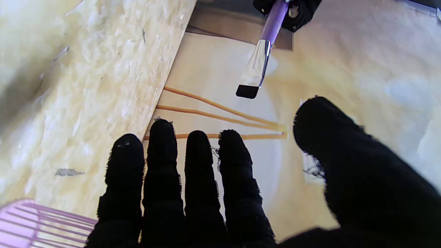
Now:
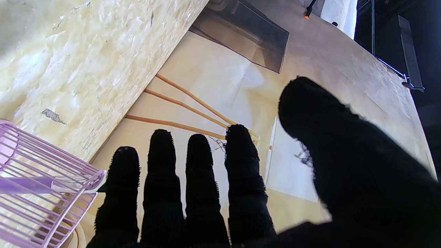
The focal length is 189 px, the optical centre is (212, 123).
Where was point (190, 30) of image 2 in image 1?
[187, 31]
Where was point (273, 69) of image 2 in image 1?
[285, 47]
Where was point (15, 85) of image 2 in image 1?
[14, 164]
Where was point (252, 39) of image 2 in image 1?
[254, 21]
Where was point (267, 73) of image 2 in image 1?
[280, 55]
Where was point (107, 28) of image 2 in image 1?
[97, 65]
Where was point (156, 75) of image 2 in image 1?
[164, 89]
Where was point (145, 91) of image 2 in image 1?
[157, 107]
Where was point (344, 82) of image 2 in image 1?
[369, 41]
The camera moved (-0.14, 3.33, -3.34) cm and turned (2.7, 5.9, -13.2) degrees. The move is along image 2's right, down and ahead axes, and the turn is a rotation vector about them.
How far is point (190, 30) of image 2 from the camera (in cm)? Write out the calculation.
Match in image 1: (187, 31)
Lens distortion: small
With the camera's turn undone = (187, 31) rotated by (-2.7, -5.9, 13.2) degrees = (188, 35)
Disparity in y = 35 − 30 = 5 px, too small to triangulate
Depth by eye ≈ 68.6 cm
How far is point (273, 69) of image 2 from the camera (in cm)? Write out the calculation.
Match in image 1: (285, 47)
Lens distortion: small
With the camera's turn undone = (285, 47) rotated by (-2.7, -5.9, 13.2) degrees = (276, 75)
Disparity in y = 75 − 69 = 6 px, too small to triangulate
Depth by eye ≈ 70.3 cm
